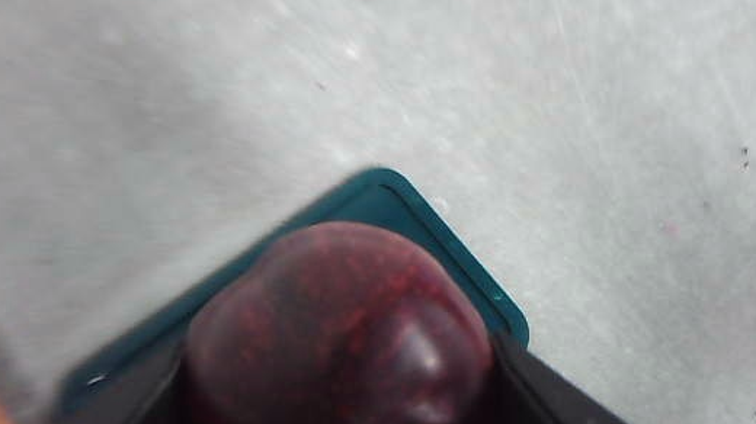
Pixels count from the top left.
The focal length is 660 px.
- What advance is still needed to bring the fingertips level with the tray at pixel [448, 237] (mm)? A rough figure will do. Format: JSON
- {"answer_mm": 313}
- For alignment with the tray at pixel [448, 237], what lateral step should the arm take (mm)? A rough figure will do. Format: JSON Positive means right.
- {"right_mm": 72}
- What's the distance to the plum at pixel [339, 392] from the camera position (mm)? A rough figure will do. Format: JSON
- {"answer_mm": 98}
